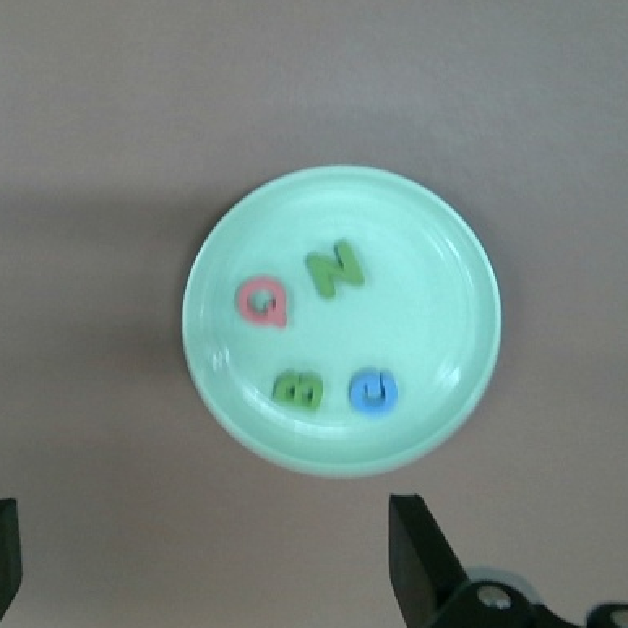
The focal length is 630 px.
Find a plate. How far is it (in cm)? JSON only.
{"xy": [341, 317], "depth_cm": 41.4}
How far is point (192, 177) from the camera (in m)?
0.410
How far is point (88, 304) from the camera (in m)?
0.433
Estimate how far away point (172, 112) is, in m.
0.404
